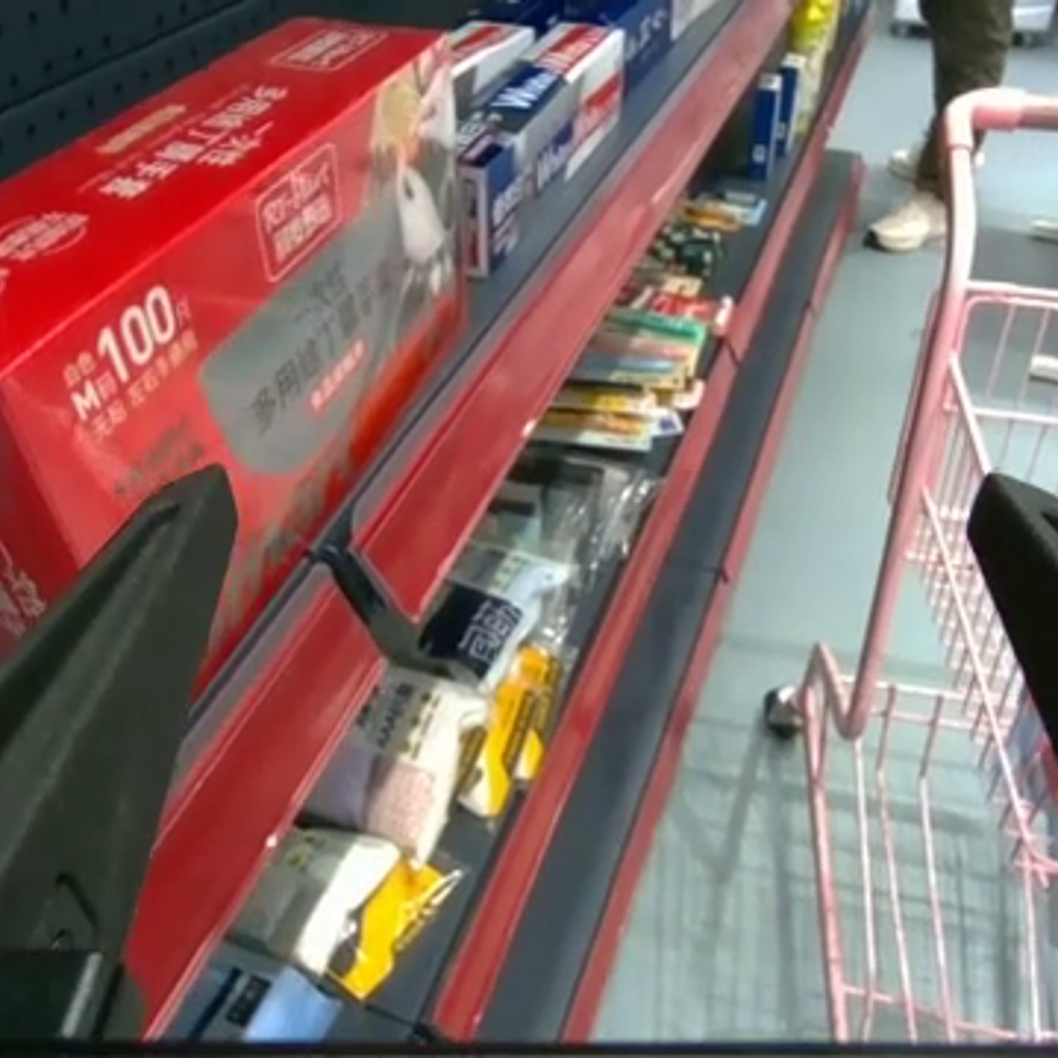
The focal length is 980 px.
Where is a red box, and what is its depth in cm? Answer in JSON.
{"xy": [127, 324], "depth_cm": 21.8}
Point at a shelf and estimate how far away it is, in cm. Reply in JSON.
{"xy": [477, 412], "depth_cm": 39.0}
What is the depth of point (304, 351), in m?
0.29
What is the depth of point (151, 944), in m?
0.25
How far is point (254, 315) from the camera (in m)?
0.26
